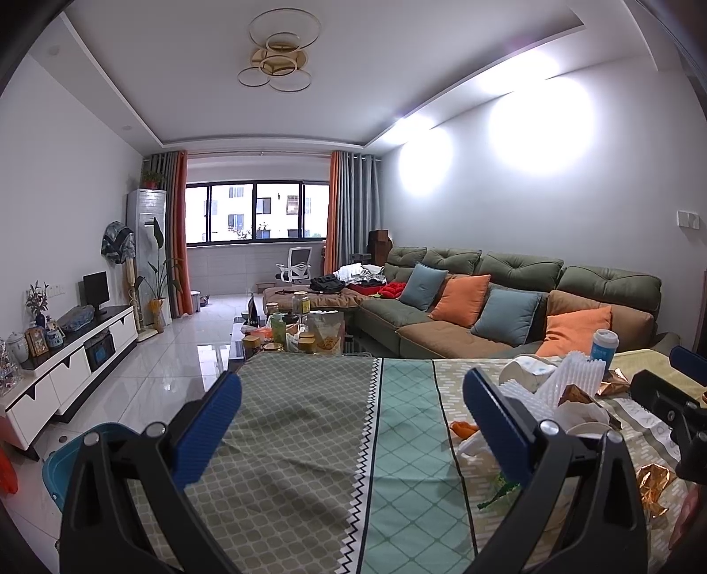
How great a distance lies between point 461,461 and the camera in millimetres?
214

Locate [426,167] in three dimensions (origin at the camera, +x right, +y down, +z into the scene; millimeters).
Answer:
(841, -1497, 2887)

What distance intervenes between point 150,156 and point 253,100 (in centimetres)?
191.0

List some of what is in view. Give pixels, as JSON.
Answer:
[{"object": "coffee table", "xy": [236, 344]}, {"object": "blue bin", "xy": [65, 469]}, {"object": "white TV cabinet", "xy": [66, 366]}]

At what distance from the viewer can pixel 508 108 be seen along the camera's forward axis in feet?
5.465

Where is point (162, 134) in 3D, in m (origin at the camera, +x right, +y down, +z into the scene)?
(-2.308, -1.918, 2.225)

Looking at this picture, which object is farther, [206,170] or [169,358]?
[206,170]

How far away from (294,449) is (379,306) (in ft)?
6.593

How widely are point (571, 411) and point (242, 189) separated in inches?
202.08

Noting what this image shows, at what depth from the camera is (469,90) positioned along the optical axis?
172.8 centimetres

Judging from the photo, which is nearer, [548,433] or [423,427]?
[548,433]

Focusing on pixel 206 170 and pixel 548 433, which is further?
pixel 206 170

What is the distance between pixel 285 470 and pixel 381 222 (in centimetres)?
395.8

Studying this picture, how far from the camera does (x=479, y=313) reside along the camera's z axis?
5.517 feet

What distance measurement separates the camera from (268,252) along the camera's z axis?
180.06 inches

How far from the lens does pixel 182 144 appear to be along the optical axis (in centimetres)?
259.1

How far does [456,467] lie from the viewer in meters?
0.206

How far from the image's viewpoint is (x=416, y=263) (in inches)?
105.88
